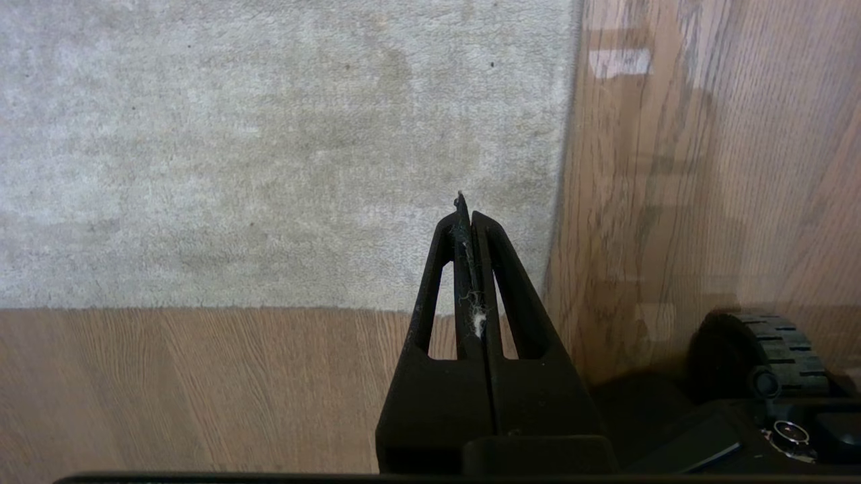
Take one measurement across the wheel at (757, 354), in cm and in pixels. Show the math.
Actual size ≈ 13.9 cm
Endpoints: (687, 357), (815, 352)
Apparent size = √((815 − 687)² + (357 − 352)²) = 128 px
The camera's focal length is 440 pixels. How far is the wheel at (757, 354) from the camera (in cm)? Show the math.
Depth = focal length × actual size / apparent size = 440 × 13.9 / 128 = 47.8 cm
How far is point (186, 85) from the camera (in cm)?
43.2
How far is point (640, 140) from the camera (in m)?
0.449
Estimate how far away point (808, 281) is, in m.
0.509
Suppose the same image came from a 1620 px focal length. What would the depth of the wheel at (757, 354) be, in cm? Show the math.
Depth = focal length × actual size / apparent size = 1620 × 13.9 / 128 = 175.9 cm
